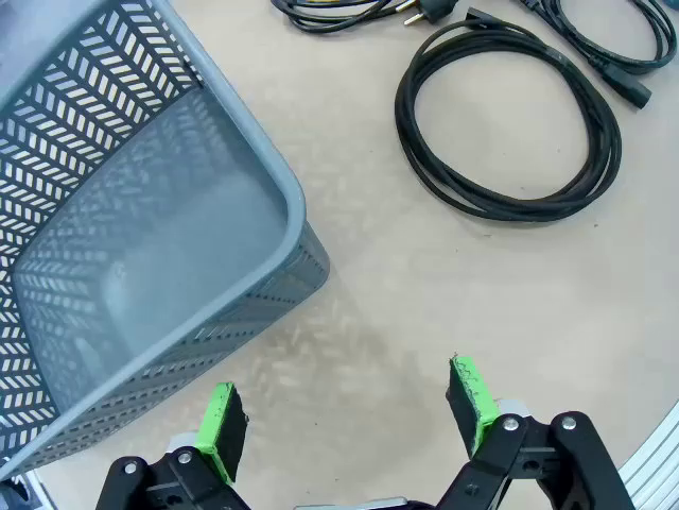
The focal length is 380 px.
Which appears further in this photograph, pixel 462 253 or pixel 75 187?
pixel 75 187

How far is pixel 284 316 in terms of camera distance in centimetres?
25.4

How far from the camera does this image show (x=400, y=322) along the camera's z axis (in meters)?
0.24

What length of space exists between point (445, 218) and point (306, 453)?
18.5 centimetres

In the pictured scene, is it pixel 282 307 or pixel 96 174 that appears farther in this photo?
pixel 96 174

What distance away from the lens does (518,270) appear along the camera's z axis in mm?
237

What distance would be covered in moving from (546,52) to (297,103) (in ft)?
0.67

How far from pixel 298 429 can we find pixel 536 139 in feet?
0.87

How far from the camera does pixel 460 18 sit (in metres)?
0.27

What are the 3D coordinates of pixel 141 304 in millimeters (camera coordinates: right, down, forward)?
(-155, 34, 274)

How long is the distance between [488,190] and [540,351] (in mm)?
112

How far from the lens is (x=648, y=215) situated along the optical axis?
226mm

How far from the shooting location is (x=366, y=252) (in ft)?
0.83

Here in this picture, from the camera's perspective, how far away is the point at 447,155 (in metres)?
0.25

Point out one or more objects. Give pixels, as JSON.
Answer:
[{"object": "grey mesh basket", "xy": [286, 203]}]

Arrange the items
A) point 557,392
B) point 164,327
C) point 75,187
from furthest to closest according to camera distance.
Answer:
point 75,187
point 164,327
point 557,392

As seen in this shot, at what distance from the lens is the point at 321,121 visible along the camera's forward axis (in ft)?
0.89

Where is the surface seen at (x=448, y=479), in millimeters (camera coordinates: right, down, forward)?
(74, 148, 224)
